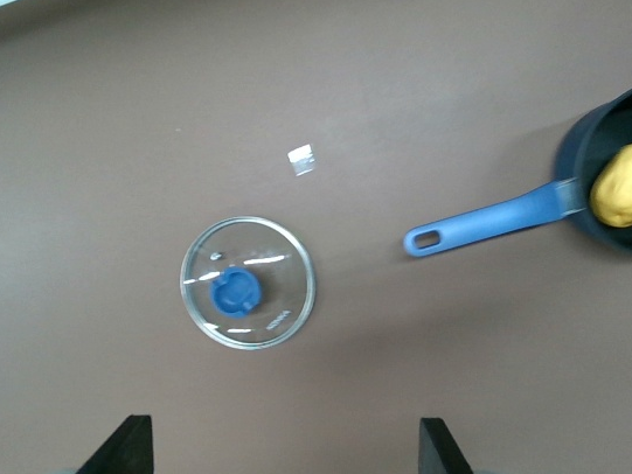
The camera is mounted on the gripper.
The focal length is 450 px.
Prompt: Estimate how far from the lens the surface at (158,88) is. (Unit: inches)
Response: 22.2

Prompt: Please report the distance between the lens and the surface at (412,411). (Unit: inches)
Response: 22.0

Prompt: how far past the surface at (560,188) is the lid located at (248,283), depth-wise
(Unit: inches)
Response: 3.3

